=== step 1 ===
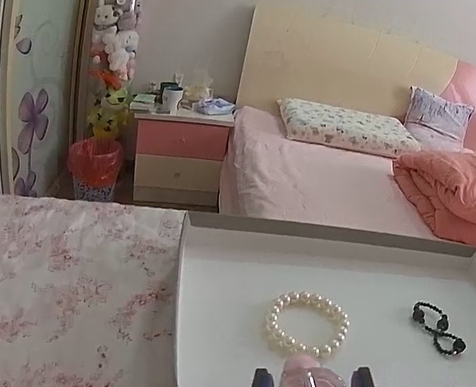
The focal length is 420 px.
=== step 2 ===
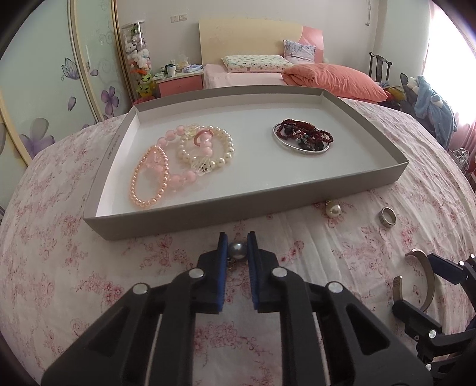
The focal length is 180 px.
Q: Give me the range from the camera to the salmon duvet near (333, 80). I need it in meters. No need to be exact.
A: ~0.9 metres
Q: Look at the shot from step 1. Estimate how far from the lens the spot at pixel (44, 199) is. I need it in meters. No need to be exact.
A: ~0.4 metres
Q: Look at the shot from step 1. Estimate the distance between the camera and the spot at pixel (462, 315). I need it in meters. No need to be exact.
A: ~0.3 metres
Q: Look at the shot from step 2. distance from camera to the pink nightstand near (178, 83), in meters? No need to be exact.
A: ~1.5 metres
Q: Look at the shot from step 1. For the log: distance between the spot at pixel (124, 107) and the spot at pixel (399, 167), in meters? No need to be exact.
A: ~1.3 metres
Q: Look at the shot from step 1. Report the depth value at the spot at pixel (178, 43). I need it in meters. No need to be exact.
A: ~2.2 metres
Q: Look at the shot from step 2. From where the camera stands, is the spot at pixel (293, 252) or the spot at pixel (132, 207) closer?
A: The spot at pixel (293, 252)
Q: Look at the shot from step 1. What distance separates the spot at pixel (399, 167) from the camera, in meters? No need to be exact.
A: ~1.6 metres
